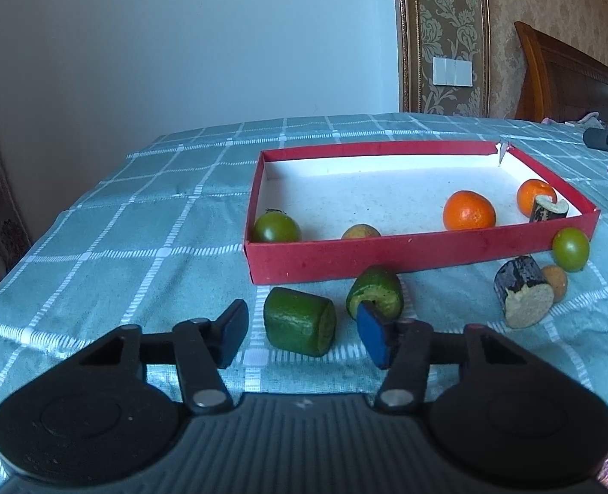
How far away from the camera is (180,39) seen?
0.632 meters

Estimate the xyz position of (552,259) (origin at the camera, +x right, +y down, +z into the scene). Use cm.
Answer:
(19.4, 1.3, 19.5)

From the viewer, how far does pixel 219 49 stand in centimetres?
67.4

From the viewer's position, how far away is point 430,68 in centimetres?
77.7

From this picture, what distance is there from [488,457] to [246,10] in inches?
34.84

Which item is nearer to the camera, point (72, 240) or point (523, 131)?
point (72, 240)

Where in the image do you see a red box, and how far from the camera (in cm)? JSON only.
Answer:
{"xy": [399, 257], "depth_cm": 19.3}

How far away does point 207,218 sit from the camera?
28.6 centimetres

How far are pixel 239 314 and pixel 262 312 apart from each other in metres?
0.071

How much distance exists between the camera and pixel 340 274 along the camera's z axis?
0.199 meters

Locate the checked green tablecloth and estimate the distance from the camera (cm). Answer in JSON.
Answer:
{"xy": [142, 257], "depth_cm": 23.8}

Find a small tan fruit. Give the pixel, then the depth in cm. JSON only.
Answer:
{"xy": [361, 231], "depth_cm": 20.1}

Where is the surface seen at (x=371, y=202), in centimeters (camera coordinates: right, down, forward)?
(6.1, -4.0, 28.5)

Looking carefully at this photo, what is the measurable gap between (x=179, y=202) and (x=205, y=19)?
0.611 m

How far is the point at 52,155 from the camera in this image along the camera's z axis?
653 millimetres

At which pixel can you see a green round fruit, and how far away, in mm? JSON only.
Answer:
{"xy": [571, 249], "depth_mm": 173}

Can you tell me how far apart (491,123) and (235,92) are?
63.3 cm

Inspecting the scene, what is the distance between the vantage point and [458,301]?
179 mm

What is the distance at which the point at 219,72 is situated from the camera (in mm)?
706

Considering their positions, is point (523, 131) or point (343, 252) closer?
point (343, 252)

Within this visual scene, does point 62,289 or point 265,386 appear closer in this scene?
point 265,386
